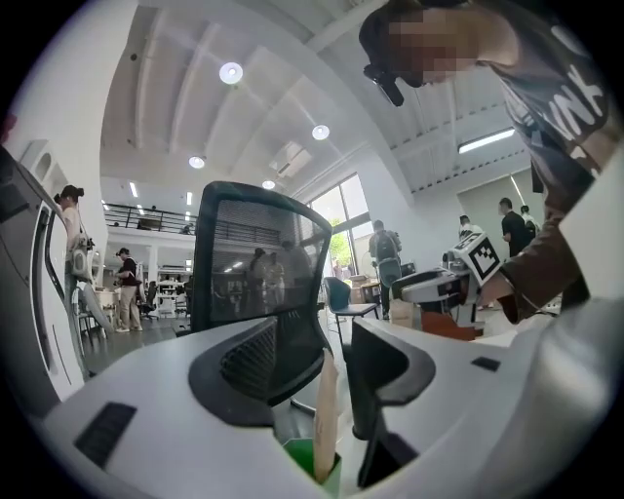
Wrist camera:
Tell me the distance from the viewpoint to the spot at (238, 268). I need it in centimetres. 34.6 cm
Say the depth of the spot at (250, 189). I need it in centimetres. 31.0 cm
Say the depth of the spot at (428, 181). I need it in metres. 2.888 m
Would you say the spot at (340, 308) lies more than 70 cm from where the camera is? Yep
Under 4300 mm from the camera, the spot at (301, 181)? Nope
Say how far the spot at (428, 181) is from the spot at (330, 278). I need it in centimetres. 345.1 cm
